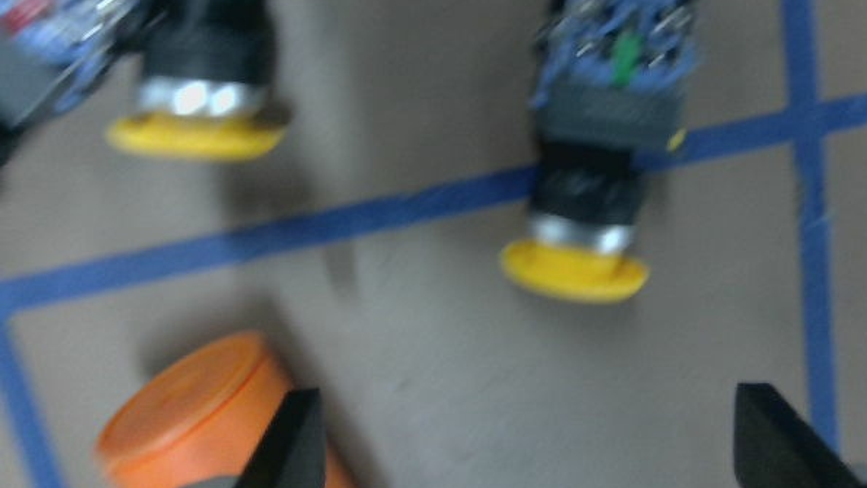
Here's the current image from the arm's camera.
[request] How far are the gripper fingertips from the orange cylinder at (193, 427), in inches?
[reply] Estimated at 3.2 inches.
